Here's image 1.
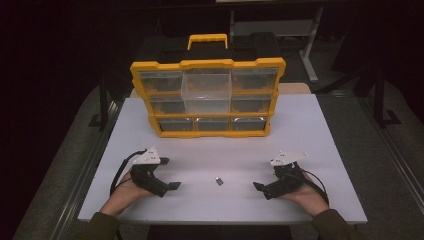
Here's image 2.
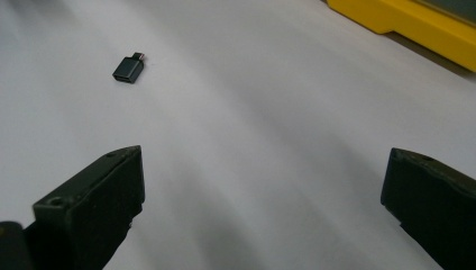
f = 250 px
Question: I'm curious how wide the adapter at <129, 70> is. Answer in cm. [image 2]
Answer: 1.5 centimetres

